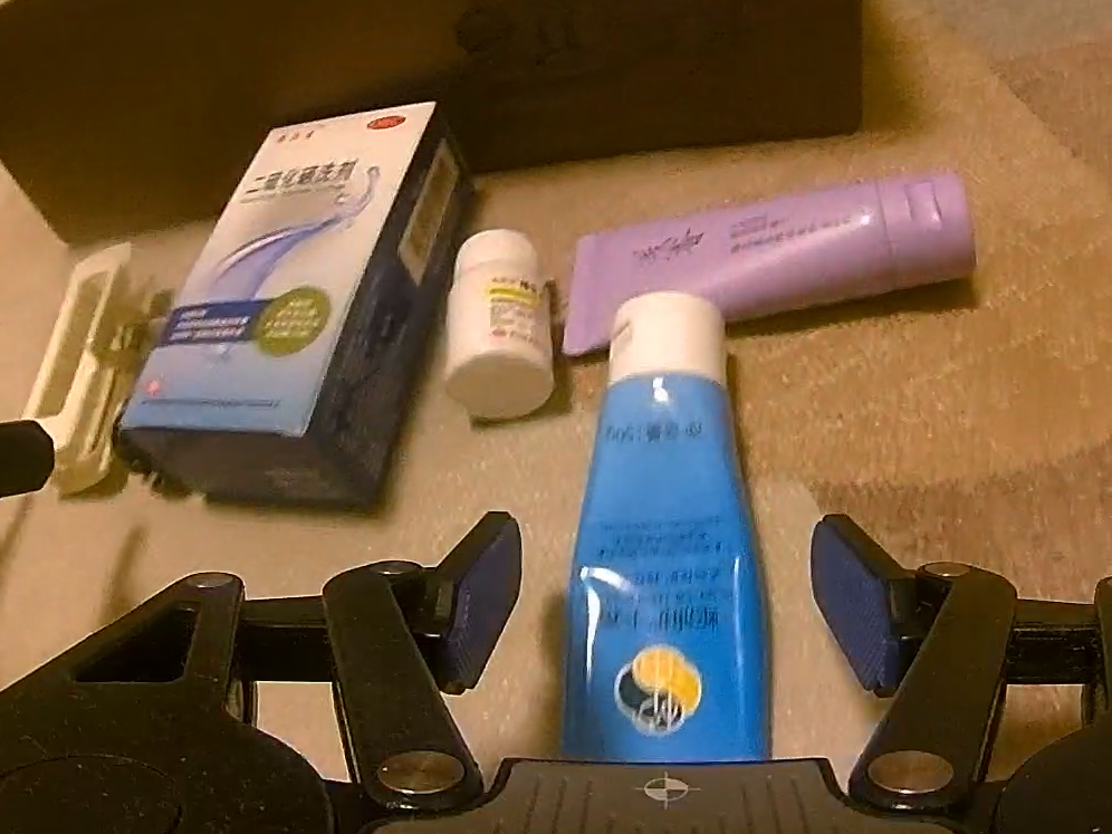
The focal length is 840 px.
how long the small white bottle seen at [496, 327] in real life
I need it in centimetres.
5.2 cm
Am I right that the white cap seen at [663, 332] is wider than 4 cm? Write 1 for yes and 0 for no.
0
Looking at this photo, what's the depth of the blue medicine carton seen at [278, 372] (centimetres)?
18.5 cm
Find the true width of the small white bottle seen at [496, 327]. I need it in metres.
0.027 m
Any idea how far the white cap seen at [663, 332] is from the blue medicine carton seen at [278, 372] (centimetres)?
9.3 cm
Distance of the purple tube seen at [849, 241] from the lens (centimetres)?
20.5 cm
